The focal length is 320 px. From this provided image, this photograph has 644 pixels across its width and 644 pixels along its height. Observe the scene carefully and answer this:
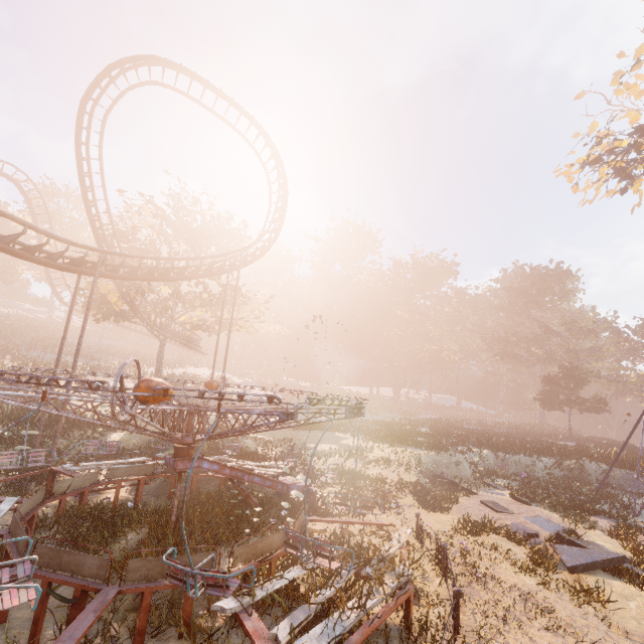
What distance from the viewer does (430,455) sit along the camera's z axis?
2034 centimetres

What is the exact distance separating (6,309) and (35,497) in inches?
3055

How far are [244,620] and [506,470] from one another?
22913mm

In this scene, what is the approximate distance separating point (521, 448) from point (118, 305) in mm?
34655

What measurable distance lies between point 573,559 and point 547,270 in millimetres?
53326

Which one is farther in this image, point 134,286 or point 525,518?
point 134,286

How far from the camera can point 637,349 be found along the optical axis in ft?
162

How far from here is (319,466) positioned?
1734 cm

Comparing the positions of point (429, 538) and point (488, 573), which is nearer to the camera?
point (488, 573)

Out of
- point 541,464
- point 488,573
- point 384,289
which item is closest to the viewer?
point 488,573

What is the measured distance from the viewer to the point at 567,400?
120 ft

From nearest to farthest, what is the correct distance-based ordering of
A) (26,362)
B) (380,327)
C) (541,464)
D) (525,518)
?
1. (525,518)
2. (541,464)
3. (26,362)
4. (380,327)

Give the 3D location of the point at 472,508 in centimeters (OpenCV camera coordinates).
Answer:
(657, 816, 1407)

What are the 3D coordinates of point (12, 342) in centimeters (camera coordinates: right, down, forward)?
(-3637, 242, 3784)

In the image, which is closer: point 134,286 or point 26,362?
point 134,286

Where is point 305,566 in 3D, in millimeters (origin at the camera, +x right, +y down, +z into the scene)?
(-327, 4807, 6344)

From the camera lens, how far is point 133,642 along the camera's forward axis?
536 centimetres

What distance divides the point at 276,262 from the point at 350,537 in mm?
57355

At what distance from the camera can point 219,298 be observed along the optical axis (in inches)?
1142

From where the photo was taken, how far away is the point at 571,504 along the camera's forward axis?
587 inches

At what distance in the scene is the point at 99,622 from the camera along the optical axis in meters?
5.83

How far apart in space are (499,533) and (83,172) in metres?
28.6

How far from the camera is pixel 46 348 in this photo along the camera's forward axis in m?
38.6
